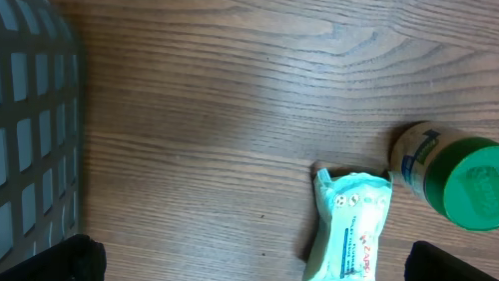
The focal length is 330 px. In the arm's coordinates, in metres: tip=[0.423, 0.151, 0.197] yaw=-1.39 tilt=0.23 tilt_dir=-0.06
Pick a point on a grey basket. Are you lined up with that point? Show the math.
Grey basket: at (5, 47)
Where the gripper would land: (238, 125)
Error right in the picture ≈ -0.107 m
Error up in the picture ≈ 0.061 m
Picture right, in the arm's axes = (cos(yaw), sin(yaw)) = (cos(-1.39), sin(-1.39)) = (0.180, -0.984)
Picture up, in the arm's axes = (-sin(yaw), cos(yaw)) = (0.984, 0.180)
Move = error right * picture right + error up * picture up = -0.107 * (0.180, -0.984) + 0.061 * (0.984, 0.180) = (0.041, 0.116) m
Goal = tip + move = (0.423, 0.151) + (0.041, 0.116) = (0.464, 0.267) m
Length of the move = sqrt(0.041^2 + 0.116^2) = 0.123 m
Lined up (within 0.02 m)? 0.123 >= 0.02, so no
